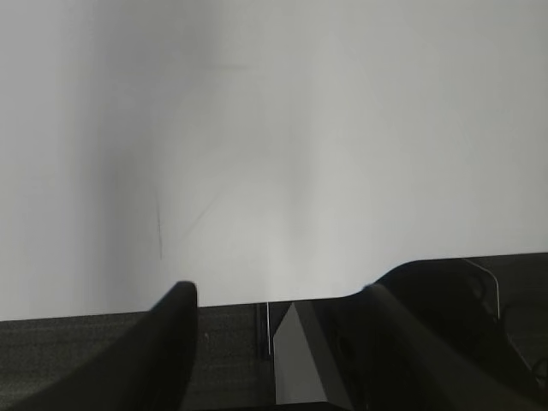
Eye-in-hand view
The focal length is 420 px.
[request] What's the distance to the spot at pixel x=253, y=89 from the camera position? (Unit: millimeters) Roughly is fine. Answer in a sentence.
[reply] That's 322 mm.
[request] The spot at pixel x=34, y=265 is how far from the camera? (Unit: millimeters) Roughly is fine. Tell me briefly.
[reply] Maybe 322 mm.
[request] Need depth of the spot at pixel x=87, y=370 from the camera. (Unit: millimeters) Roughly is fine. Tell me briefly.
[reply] Roughly 75 mm from the viewpoint.
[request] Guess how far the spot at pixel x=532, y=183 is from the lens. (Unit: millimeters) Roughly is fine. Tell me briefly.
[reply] 335 mm from the camera.
